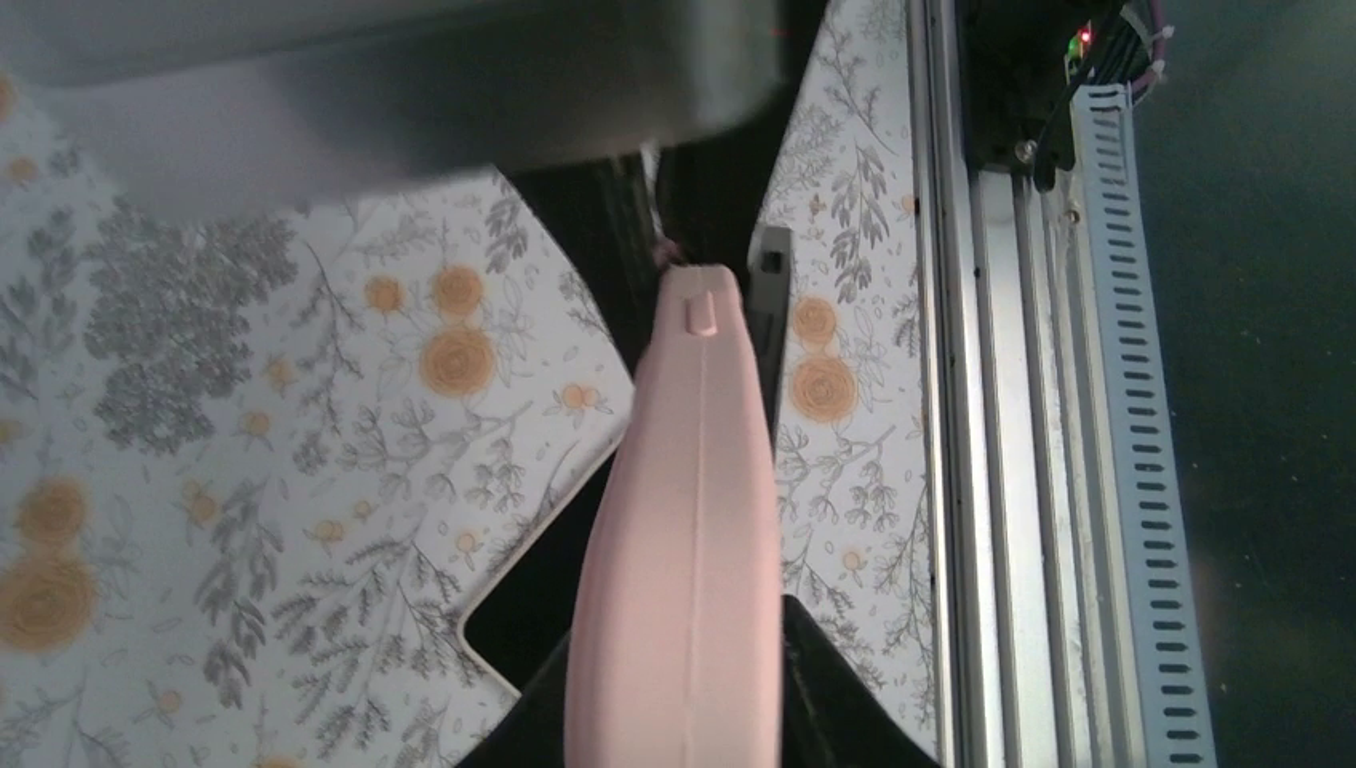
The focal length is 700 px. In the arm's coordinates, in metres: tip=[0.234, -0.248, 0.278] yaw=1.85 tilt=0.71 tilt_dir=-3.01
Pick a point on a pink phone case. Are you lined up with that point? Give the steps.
Pink phone case: at (688, 528)
Spot straight below the gripper: (694, 632)
Gap right in the picture ≈ -0.004 m
Gap up in the picture ≈ 0.012 m
Picture right, in the arm's axes = (cos(yaw), sin(yaw)) = (cos(1.85), sin(1.85)) = (-0.276, 0.961)
Picture up, in the arm's axes = (-sin(yaw), cos(yaw)) = (-0.961, -0.276)
Move = gap right × picture right + gap up × picture up = -0.004 × (-0.276, 0.961) + 0.012 × (-0.961, -0.276) = (-0.010, -0.007) m
Goal = tip + move = (0.234, -0.248) + (-0.010, -0.007) = (0.224, -0.255) m
Length of the move = √((-0.010)² + (-0.007)²) = 0.012 m
Lined up (within 0.02 m)? 0.012 < 0.02, so yes
